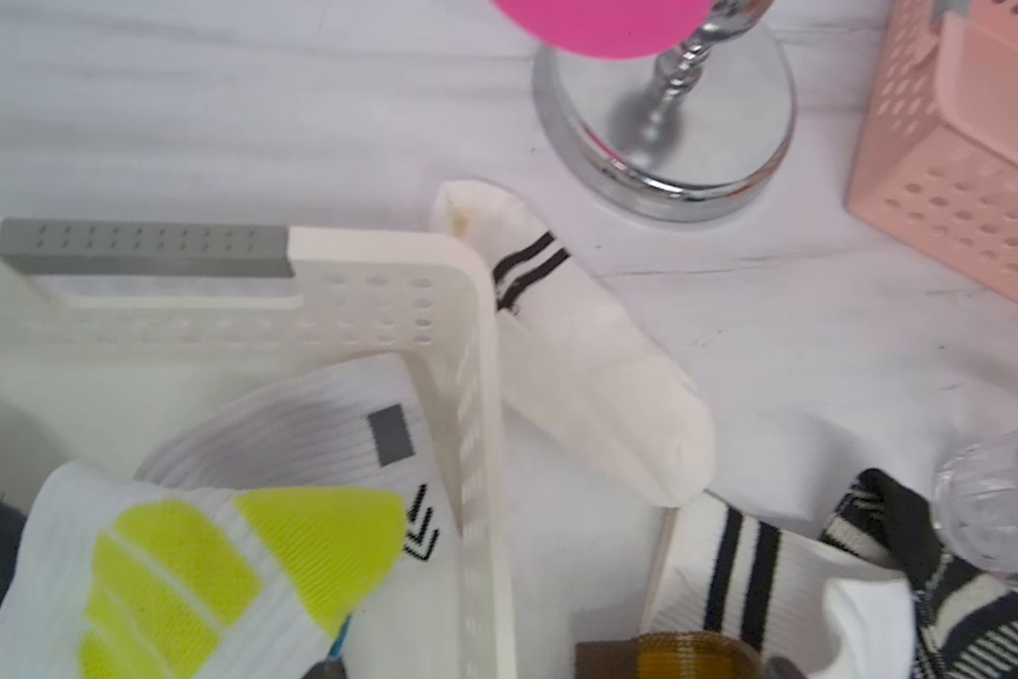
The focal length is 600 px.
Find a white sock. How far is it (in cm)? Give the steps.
Location: (594, 380)
Opposite edges: (431, 214), (697, 492)
Size in the image = sqrt((697 - 431)**2 + (492 - 214)**2) = 385 px
True size ~ 16.1 cm
Distance = focal length * true size / size in the image = 600 * 16.1 / 385 = 25.1 cm
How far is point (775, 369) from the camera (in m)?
0.300
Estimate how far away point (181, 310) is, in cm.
20.5
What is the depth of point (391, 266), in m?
0.190
